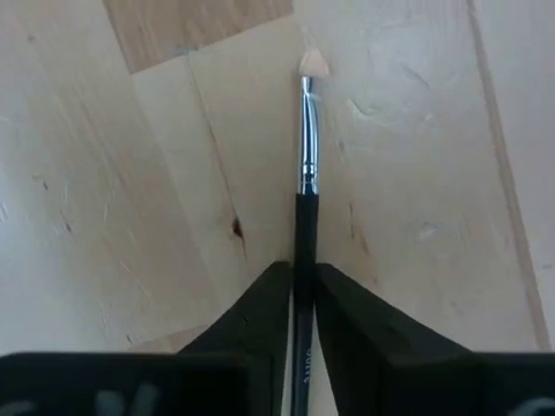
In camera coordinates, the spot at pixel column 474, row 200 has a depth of 4.0 in.
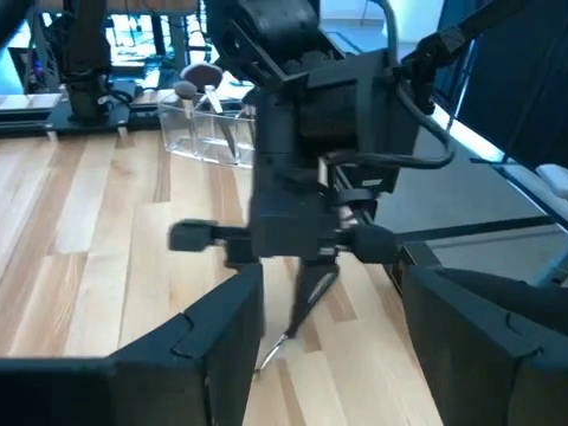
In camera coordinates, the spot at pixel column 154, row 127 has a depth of 26.9 in.
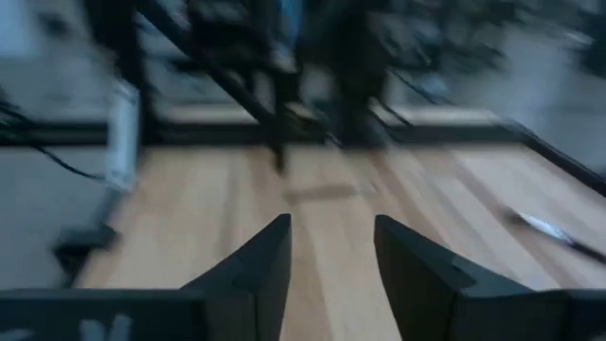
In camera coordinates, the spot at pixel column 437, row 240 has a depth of 15.2 in.
